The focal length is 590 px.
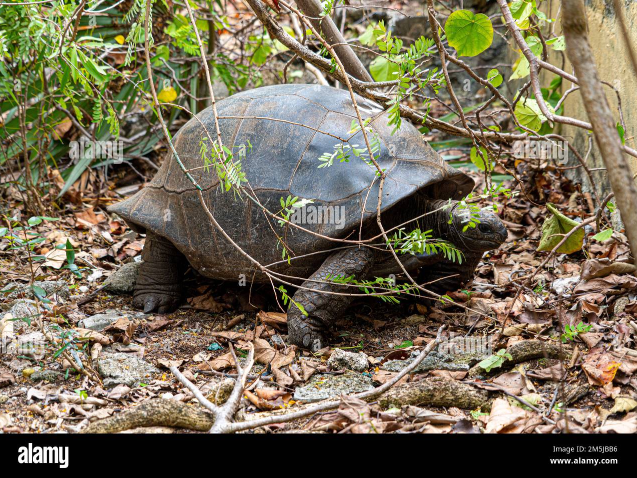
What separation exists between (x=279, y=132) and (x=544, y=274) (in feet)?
8.07

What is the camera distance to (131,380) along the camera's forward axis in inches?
133

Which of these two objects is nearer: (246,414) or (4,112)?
(246,414)

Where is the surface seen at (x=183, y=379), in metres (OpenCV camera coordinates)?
(-0.66, 0.69, 2.87)

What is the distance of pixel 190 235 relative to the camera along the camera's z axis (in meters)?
4.44

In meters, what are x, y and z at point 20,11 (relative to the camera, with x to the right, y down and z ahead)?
(-2.37, -1.81, 4.67)

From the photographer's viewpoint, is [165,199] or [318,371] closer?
[318,371]

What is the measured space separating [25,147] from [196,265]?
2282mm

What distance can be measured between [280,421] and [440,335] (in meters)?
1.53

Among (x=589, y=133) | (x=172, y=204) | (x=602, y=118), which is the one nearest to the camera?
(x=602, y=118)

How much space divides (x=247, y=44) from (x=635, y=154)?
5584mm

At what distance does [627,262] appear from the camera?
169 inches

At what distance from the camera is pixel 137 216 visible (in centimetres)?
462

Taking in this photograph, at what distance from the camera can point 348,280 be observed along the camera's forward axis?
3.68 metres

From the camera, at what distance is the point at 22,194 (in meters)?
5.95

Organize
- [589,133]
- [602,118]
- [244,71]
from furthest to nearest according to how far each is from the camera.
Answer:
1. [244,71]
2. [589,133]
3. [602,118]

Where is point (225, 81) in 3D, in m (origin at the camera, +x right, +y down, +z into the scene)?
(-1.14, -1.92, 7.15)

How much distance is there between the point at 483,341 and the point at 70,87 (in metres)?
4.10

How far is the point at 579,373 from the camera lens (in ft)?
10.5

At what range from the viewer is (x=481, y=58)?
8.58 m

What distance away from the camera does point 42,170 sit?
245 inches

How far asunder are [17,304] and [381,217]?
2.62 metres

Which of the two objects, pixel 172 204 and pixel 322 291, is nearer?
pixel 322 291
